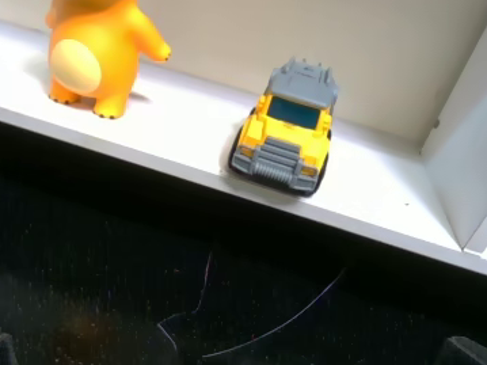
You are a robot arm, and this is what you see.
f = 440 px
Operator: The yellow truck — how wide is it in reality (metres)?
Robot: 0.051 metres
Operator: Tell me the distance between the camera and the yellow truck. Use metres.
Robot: I'd estimate 0.266 metres.
